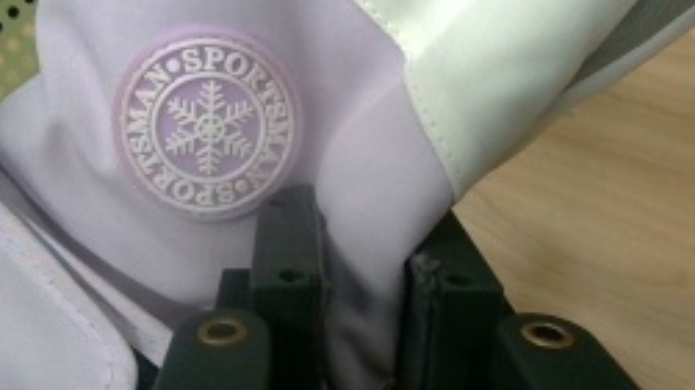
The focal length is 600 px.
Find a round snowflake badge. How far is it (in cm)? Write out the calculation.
Position in the image: (206, 103)
Edge pixels: (209, 37), (209, 217)
Size in pixels = 217 − 37 = 180 px
Physical size ≈ 2.7 cm
Distance from the camera = focal length × physical size ÷ size in pixels = 600 × 2.7 ÷ 180 = 9.0 cm
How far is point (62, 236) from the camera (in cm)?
9.9
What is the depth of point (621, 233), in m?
0.25
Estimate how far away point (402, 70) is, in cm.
8.6
